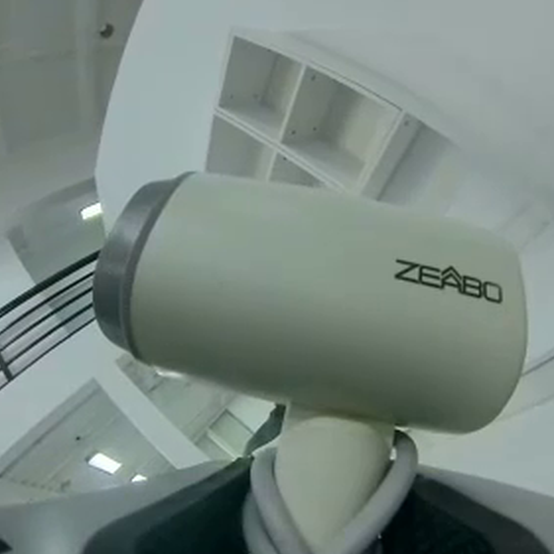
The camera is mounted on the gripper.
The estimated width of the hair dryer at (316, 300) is 6.8 centimeters.
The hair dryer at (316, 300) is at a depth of 7.6 centimeters.
